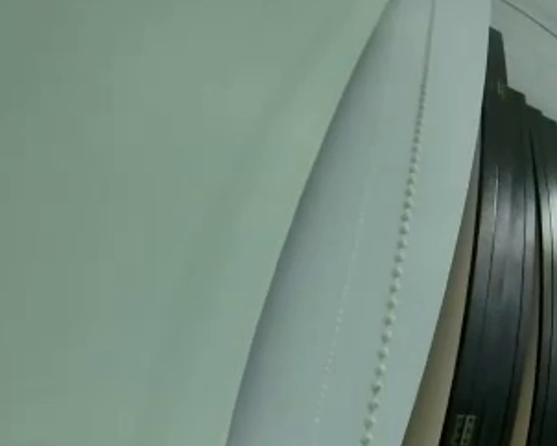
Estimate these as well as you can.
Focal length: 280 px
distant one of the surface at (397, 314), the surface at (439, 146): the surface at (439, 146)
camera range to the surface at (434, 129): 37.6 cm
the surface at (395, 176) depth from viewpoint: 35.3 cm
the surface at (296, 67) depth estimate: 36.1 cm
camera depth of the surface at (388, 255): 31.8 cm
